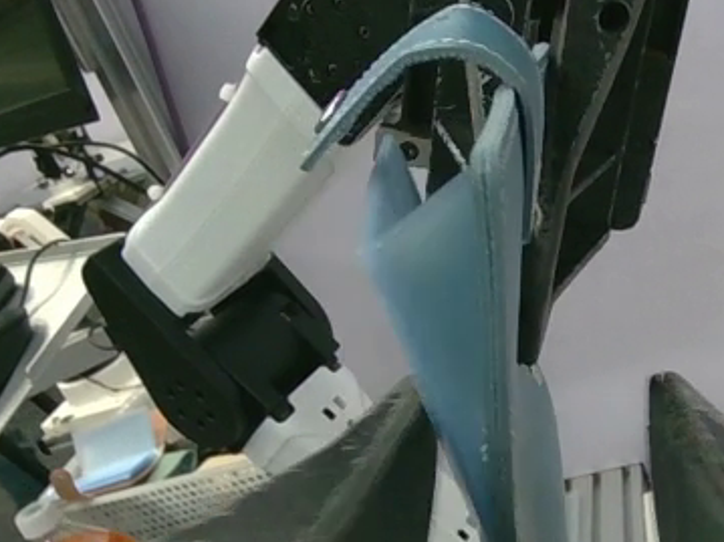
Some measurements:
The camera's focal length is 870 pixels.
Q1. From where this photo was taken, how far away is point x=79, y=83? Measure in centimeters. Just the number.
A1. 61.3

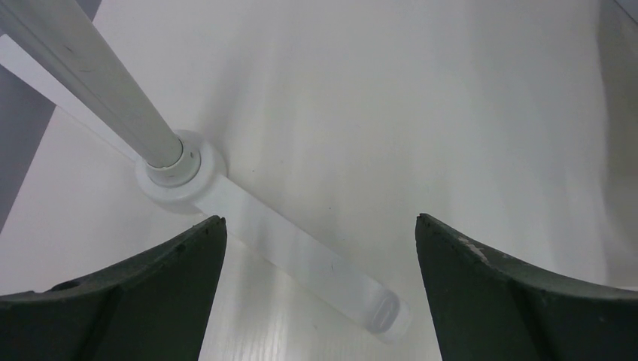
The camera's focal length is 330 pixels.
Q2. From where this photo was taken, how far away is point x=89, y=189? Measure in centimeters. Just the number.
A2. 24.2

